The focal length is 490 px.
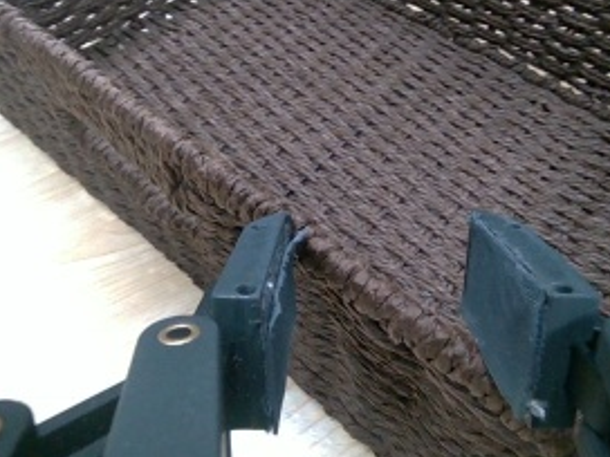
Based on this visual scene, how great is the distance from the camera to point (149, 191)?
19.8 centimetres

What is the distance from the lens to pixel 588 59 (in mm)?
282

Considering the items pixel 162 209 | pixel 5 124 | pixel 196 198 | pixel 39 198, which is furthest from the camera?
pixel 5 124

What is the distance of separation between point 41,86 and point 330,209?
0.457 ft

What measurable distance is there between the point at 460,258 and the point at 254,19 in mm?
233

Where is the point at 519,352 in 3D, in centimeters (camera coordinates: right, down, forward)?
(3.5, 2.0, 7.6)

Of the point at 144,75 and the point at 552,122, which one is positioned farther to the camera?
the point at 144,75

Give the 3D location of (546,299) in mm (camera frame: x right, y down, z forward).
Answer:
(36, 10, 70)

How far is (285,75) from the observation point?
12.40 inches

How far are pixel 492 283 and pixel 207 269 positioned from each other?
13.7 cm

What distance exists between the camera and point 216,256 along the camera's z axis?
7.14 inches

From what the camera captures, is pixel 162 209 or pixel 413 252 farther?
pixel 413 252

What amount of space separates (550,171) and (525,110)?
1.92 inches

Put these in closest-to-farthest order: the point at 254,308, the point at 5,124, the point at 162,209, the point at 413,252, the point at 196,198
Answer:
the point at 254,308 < the point at 196,198 < the point at 162,209 < the point at 413,252 < the point at 5,124

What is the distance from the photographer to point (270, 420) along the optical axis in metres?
0.079

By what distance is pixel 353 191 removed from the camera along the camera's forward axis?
25.7 cm

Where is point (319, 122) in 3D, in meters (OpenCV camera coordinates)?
(0.009, -0.063, 0.289)

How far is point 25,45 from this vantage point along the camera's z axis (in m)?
0.187

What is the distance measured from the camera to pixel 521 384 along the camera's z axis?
76 millimetres

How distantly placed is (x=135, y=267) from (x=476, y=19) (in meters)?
0.264

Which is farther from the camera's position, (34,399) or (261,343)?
(34,399)

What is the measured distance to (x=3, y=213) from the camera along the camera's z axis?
264 mm

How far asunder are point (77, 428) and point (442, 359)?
6.1 centimetres
